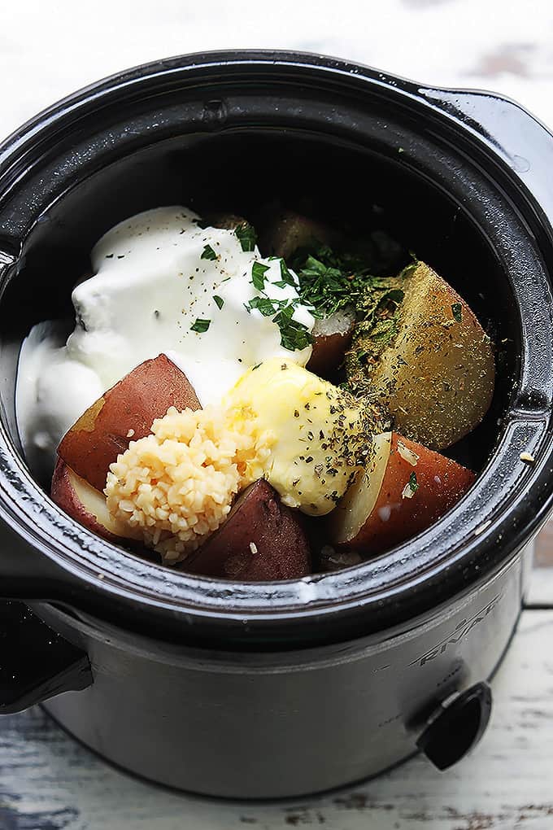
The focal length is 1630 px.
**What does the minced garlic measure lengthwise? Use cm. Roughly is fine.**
5 centimeters

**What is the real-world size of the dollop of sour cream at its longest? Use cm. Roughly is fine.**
10 centimeters

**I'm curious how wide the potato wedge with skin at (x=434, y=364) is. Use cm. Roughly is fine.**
4 centimeters

